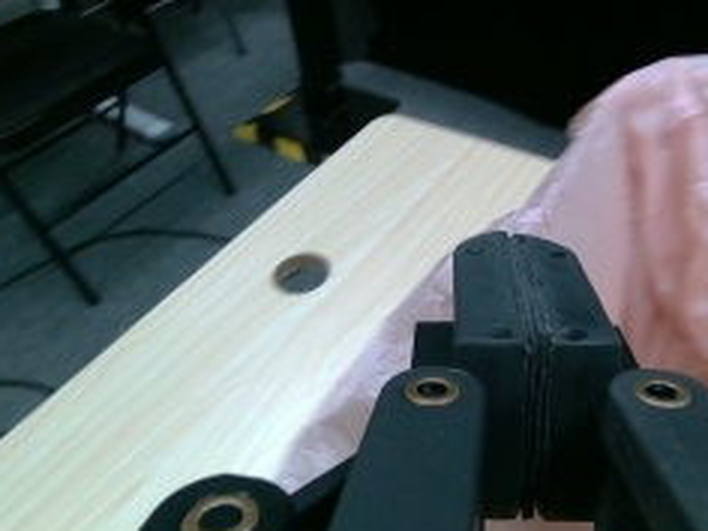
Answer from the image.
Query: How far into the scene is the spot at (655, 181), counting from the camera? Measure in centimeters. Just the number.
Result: 19.1
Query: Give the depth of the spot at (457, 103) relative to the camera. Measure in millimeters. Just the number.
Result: 1702
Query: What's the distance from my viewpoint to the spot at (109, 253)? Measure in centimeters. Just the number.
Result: 162.9
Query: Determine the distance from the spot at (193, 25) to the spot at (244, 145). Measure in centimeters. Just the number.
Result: 83.6
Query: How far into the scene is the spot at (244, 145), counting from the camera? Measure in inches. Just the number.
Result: 73.6
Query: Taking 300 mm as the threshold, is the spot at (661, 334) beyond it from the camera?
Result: No.
